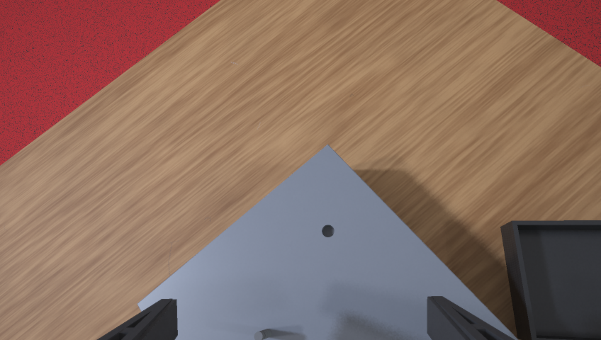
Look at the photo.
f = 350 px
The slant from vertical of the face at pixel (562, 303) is 90 degrees.
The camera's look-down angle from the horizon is 68 degrees.
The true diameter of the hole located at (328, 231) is 0.3 inches.
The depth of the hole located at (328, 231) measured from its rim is 0.2 inches.
